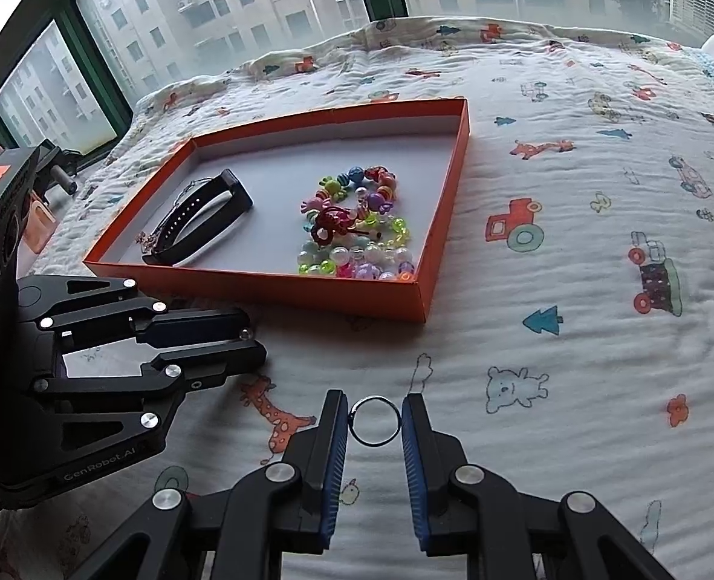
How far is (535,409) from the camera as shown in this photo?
0.13 metres

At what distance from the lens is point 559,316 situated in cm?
15.3

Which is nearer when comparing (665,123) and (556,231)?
(556,231)

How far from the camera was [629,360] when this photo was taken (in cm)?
12.7

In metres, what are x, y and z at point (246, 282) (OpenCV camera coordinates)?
(-0.058, -0.004, 0.191)

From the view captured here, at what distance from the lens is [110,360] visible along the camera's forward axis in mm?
220

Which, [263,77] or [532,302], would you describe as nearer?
[532,302]

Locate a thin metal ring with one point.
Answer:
[375, 420]

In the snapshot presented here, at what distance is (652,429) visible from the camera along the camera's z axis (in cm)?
10.5

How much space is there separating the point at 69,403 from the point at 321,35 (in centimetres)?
59.9

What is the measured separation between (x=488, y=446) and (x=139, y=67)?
0.85m

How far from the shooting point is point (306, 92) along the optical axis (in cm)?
43.0

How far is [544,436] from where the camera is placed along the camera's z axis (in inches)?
4.80

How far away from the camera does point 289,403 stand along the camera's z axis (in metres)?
0.16

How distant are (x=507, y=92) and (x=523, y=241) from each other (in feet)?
0.69

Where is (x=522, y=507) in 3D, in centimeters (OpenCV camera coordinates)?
(3.2, 4.3, 5.9)

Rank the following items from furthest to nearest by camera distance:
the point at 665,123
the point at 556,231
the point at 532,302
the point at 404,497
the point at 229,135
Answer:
the point at 229,135 > the point at 665,123 > the point at 556,231 > the point at 532,302 > the point at 404,497

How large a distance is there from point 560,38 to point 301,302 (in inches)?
19.95
